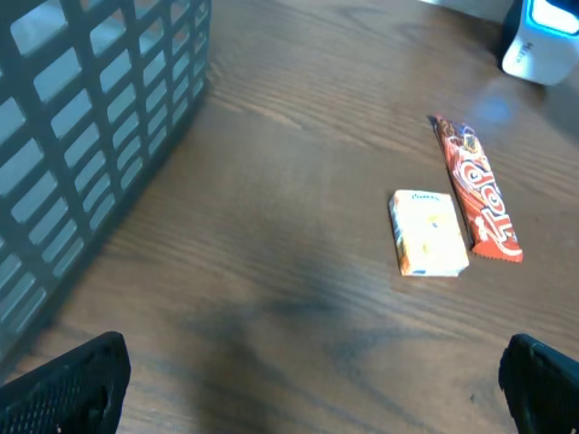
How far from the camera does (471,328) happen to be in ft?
1.019

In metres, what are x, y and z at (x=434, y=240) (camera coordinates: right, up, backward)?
(0.123, -0.020, -0.324)

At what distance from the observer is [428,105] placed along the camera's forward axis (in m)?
0.447

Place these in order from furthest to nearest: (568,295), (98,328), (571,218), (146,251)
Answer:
1. (571,218)
2. (568,295)
3. (146,251)
4. (98,328)

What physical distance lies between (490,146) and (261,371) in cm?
34.4

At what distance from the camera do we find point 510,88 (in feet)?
1.603

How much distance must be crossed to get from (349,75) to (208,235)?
26.3 centimetres

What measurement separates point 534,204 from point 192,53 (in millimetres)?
357

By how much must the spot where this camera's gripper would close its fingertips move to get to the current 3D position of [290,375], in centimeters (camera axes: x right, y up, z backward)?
(-0.4, -7.8, -18.0)

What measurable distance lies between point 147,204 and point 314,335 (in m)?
0.172

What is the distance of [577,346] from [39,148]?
40.4 centimetres

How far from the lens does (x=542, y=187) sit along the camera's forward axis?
403 millimetres

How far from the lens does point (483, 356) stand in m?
0.300

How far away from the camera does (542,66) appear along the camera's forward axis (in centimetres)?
48.0

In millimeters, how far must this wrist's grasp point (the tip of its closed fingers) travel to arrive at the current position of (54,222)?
183

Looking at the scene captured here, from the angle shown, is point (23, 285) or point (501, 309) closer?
point (23, 285)

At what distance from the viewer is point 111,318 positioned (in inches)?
11.02

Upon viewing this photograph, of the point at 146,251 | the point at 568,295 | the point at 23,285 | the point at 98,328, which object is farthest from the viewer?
the point at 568,295

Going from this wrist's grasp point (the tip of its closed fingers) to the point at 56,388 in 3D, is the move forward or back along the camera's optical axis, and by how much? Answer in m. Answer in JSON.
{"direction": "back", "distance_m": 0.021}

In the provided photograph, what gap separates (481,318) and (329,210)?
6.21 inches

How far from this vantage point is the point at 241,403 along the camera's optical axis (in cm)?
26.2

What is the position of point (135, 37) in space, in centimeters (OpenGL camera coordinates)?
(-8.3, 9.8, -21.7)

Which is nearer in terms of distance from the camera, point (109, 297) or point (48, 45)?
point (48, 45)

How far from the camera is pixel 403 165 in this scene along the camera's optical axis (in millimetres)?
392

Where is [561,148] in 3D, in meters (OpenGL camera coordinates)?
(0.321, 0.080, -0.440)

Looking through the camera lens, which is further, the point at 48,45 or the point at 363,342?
the point at 363,342

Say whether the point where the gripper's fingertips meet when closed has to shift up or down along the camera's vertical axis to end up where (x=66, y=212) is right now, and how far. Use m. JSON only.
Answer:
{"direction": "up", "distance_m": 0.036}
